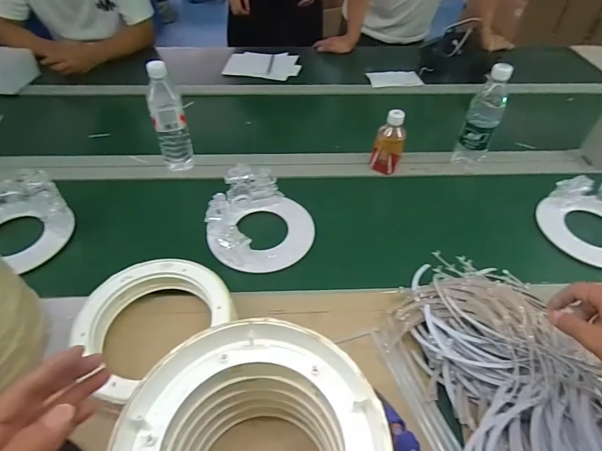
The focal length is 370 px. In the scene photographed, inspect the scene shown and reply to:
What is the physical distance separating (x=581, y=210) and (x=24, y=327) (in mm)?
955

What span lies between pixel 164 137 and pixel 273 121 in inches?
20.57

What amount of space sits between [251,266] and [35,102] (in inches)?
39.85

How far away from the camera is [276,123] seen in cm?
121.2

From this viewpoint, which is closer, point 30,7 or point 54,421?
point 54,421

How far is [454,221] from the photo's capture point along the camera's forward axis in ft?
2.739

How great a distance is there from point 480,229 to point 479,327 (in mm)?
384

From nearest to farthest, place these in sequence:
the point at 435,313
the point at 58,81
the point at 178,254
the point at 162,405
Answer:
the point at 162,405
the point at 435,313
the point at 178,254
the point at 58,81

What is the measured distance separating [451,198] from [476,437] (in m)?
0.517

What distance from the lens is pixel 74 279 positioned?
711 millimetres

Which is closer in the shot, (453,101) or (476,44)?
(476,44)

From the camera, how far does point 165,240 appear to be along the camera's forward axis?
32.73 inches

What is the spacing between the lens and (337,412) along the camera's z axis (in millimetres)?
328

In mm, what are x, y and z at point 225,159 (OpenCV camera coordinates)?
(-179, -155, 885)

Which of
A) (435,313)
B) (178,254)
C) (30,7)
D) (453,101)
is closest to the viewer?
(435,313)

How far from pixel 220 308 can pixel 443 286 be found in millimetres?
326

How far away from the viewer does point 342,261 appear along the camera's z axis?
2.730 ft

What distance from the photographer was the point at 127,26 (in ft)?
4.033

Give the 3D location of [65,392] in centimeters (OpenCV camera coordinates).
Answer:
(-18.5, 13.1, 29.1)

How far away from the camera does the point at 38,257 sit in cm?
63.0

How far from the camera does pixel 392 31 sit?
1.406 meters

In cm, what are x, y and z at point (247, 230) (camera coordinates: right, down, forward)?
(-9.8, 0.9, 69.0)

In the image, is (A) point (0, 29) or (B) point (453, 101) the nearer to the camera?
(A) point (0, 29)
